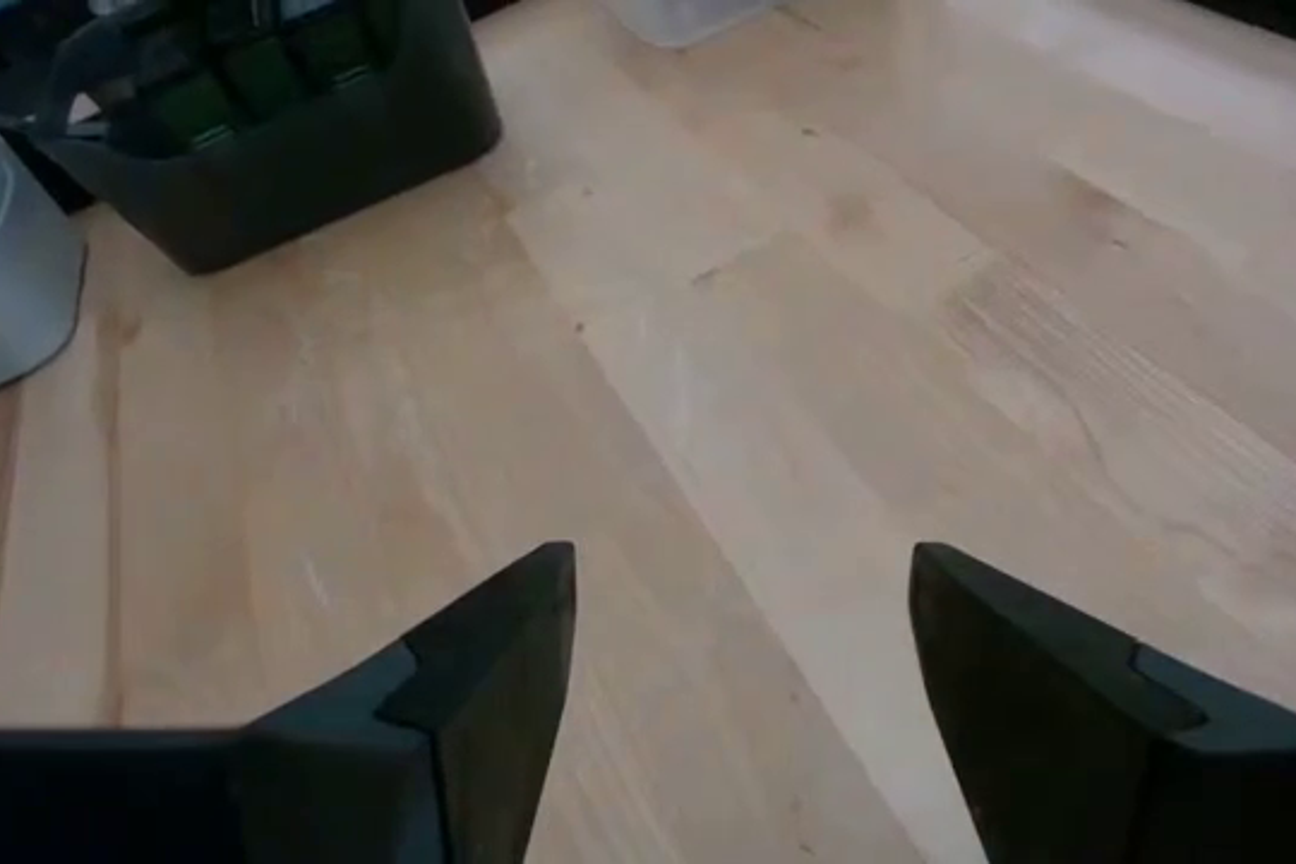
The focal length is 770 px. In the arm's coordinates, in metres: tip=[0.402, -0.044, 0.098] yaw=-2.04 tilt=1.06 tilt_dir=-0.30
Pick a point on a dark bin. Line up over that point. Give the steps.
Dark bin: pixel (236, 195)
Where the gripper would land: (832, 767)
Error right in the picture ≈ -0.236 m
Error up in the picture ≈ 0.255 m
Picture right, in the arm's axes = (cos(yaw), sin(yaw)) = (cos(-2.04), sin(-2.04)) = (-0.452, -0.892)
Picture up, in the arm's axes = (-sin(yaw), cos(yaw)) = (0.892, -0.452)
Move = error right * picture right + error up * picture up = -0.236 * (-0.452, -0.892) + 0.255 * (0.892, -0.452) = (0.334, 0.095) m
Target = tip + move = (0.402, -0.044) + (0.334, 0.095) = (0.736, 0.051) m
Distance to move = sqrt(0.334^2 + 0.095^2) = 0.347 m
Lined up before the move (within 0.02 m)? 0.347 >= 0.02, so no
